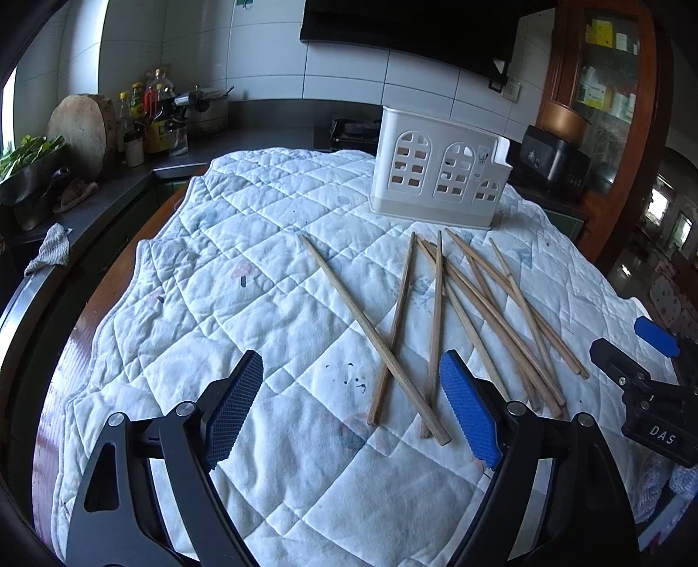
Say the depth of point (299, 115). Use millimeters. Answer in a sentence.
It's about 918 mm away.
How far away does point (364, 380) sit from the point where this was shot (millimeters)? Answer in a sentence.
Its depth is about 170 mm.
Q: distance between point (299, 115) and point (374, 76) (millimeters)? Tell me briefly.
Close to 349 mm.
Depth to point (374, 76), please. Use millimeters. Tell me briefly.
About 859 mm.
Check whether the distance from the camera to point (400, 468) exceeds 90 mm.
yes
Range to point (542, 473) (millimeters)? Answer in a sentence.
Point (542, 473) sits about 116 mm away.
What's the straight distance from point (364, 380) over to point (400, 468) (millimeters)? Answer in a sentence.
I get 63 mm.
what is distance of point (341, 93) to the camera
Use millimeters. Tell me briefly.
Somewhere near 899 mm.
